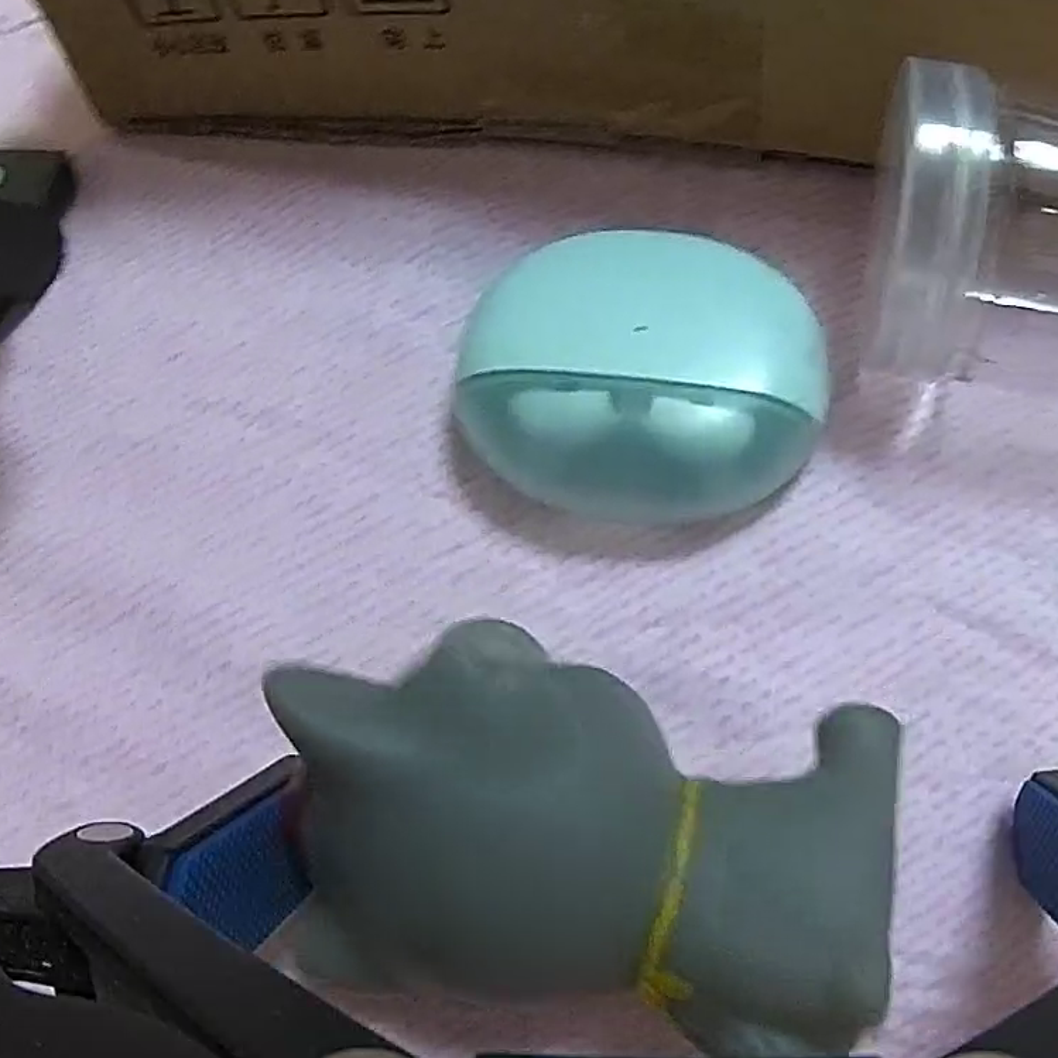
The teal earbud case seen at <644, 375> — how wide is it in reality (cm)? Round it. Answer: 6cm
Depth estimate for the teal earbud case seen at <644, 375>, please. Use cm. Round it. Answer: 16cm
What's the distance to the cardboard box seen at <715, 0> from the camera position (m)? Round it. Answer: 0.16m
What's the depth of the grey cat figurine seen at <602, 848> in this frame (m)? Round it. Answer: 0.11m
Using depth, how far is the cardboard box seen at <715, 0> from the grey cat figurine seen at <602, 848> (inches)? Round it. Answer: 5in
